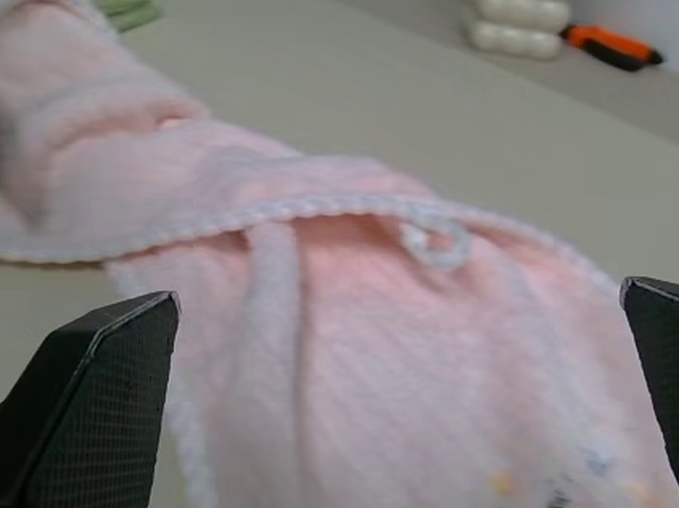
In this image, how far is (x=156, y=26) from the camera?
512 mm

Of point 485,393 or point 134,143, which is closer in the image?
point 485,393

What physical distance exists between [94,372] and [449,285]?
7.79 inches

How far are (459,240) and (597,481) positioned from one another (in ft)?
0.326

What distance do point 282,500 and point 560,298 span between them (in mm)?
152

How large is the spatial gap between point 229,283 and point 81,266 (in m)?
0.061

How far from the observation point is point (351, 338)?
0.779 feet

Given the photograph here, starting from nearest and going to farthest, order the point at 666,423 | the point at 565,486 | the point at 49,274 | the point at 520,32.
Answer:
the point at 666,423 < the point at 565,486 < the point at 49,274 < the point at 520,32

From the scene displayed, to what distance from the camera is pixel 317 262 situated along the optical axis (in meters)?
0.255

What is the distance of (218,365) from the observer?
220mm

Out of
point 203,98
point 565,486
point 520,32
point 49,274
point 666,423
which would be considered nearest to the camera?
point 666,423

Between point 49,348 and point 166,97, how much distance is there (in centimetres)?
25.4

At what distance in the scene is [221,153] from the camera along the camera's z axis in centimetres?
29.5

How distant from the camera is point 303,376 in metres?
0.220

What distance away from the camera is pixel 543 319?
10.03 inches

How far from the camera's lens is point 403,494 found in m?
0.188

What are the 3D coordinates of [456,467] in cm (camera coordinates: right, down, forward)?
(3.7, 6.7, 19.9)

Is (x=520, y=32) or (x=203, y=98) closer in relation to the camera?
(x=203, y=98)

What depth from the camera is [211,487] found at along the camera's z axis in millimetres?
182

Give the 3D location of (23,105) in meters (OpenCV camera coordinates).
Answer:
(-0.144, -0.068, 0.291)

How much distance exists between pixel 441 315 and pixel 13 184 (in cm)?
19.6

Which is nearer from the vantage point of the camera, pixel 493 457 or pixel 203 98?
pixel 493 457

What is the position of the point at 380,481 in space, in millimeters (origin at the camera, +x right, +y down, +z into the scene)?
(12, 69, 191)
